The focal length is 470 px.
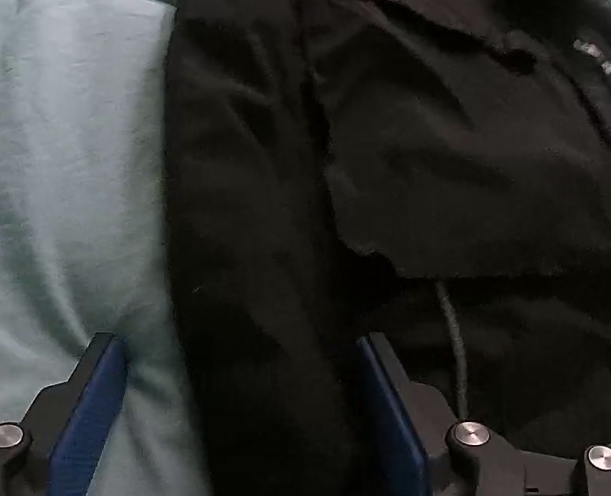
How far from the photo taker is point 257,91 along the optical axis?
0.140m

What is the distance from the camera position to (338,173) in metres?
0.143

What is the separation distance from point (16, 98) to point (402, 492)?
14.8 cm

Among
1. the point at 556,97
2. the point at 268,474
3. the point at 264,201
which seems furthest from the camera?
the point at 556,97

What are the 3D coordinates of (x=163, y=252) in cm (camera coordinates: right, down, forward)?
(-3.8, 0.1, 12.4)

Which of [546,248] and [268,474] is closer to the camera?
[268,474]

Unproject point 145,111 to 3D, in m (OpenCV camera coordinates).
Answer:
(-0.050, -0.043, 0.138)

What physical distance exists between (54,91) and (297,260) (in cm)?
9.2

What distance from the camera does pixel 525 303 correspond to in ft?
0.519

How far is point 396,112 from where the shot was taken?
161 millimetres

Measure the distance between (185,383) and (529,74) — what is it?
240mm

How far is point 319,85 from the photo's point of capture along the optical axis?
16.0cm

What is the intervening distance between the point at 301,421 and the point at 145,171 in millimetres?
82

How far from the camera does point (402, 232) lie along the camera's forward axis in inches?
5.39

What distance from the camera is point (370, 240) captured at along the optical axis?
135mm

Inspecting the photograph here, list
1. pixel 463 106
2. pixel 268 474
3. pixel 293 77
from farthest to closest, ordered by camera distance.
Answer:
1. pixel 463 106
2. pixel 293 77
3. pixel 268 474

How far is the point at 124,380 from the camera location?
106mm

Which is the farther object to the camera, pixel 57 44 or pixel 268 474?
pixel 57 44

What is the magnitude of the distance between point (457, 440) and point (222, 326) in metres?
0.060

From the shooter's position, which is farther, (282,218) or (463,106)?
(463,106)

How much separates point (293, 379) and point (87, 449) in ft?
0.159

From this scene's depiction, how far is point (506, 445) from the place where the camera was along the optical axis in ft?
0.247

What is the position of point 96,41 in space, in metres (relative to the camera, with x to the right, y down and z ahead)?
(-0.071, -0.072, 0.140)
